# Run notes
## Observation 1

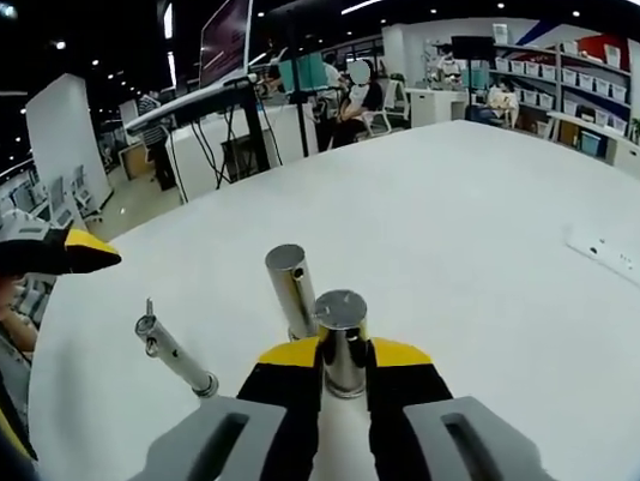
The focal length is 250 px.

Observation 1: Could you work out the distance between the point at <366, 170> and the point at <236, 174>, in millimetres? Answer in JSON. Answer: {"result_mm": 1948}
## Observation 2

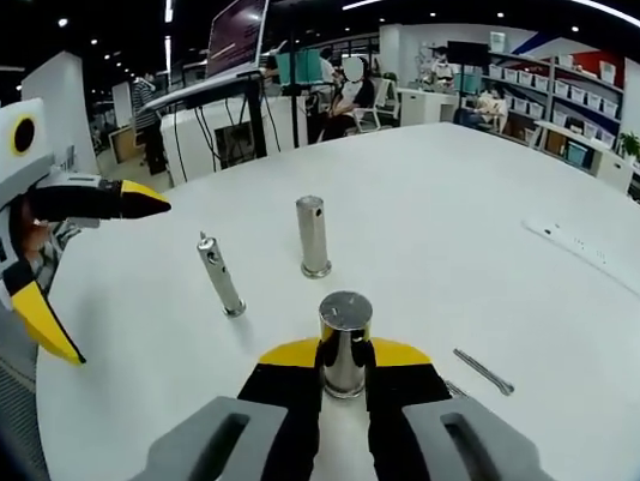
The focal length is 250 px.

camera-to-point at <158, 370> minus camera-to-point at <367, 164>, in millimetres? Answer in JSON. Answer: {"result_mm": -285}
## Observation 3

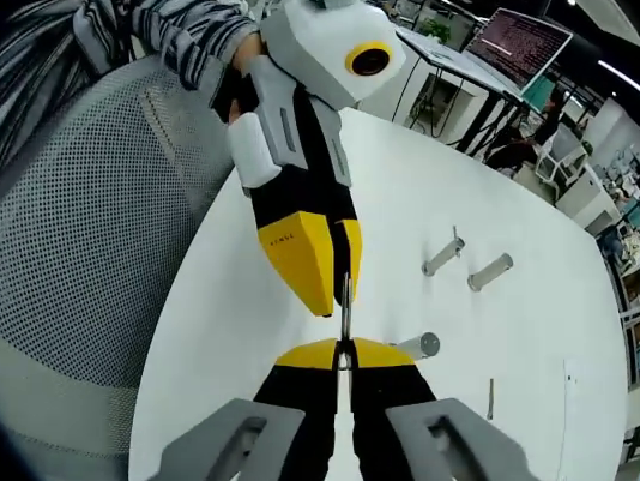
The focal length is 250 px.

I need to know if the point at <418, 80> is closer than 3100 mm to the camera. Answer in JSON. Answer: {"result": true}
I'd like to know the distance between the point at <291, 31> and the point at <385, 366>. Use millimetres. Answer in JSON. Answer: {"result_mm": 155}
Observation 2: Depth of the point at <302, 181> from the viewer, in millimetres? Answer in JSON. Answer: {"result_mm": 374}
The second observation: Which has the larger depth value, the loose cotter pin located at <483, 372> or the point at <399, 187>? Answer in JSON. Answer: {"result": "point at <399, 187>"}
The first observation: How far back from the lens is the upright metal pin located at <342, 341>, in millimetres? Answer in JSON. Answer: {"result_mm": 91}
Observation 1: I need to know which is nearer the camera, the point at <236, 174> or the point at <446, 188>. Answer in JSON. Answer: {"result": "point at <446, 188>"}
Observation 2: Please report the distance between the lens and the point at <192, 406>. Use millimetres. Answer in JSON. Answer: {"result_mm": 118}
